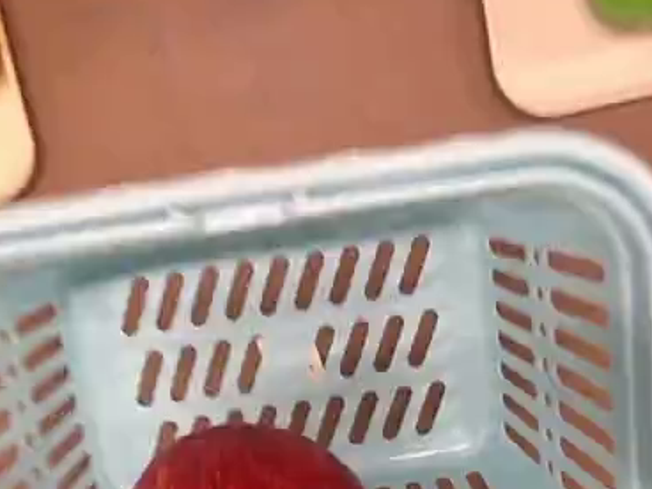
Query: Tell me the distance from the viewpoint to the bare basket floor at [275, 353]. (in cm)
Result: 42.8 centimetres
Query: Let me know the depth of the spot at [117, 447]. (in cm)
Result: 42.8 centimetres
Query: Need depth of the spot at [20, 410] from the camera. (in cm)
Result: 33.7 centimetres
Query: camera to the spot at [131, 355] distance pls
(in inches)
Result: 16.6 inches
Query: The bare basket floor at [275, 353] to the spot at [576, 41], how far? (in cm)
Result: 25.6 centimetres
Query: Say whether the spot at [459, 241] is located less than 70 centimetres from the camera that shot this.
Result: Yes
